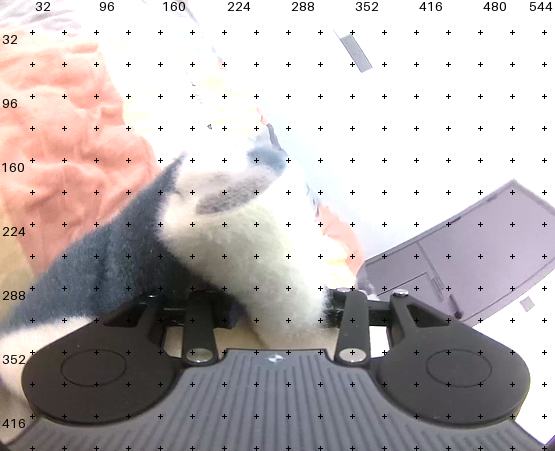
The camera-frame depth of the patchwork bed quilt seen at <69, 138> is 15 cm.
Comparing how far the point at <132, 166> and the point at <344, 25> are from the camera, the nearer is the point at <132, 166>.
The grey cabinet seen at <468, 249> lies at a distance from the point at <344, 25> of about 176 cm.
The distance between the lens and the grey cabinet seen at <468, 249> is 149 cm.
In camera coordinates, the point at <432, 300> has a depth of 137 cm.
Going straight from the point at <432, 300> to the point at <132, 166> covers 168 cm.
